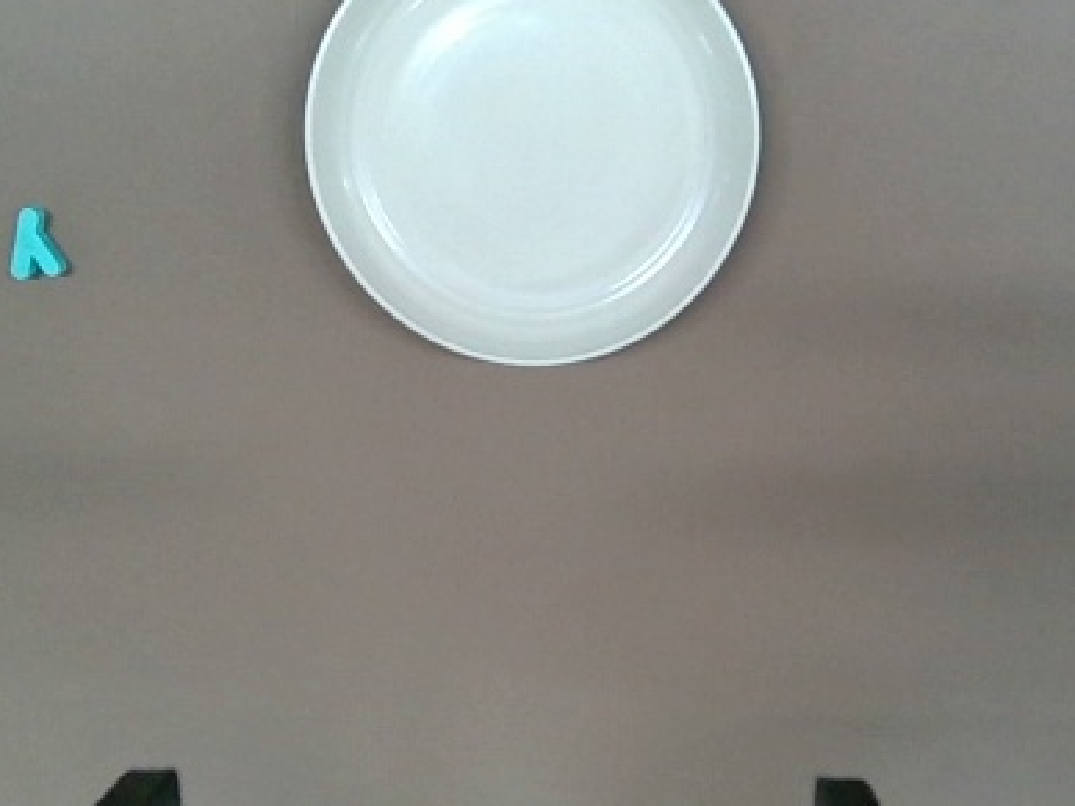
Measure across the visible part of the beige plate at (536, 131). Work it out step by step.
Real span ≈ 19.8 cm
Edge pixels: (306, 134), (760, 134)
Span in the image = 760 − 306 = 454 px
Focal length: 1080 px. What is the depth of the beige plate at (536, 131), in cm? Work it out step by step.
Depth = focal length × real span / span in the image = 1080 × 19.8 / 454 = 47.1 cm
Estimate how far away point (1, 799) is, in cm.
61.0
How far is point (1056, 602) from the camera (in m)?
0.569
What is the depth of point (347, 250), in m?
0.482
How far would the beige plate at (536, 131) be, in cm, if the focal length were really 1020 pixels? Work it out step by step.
Depth = focal length × real span / span in the image = 1020 × 19.8 / 454 = 44.5 cm
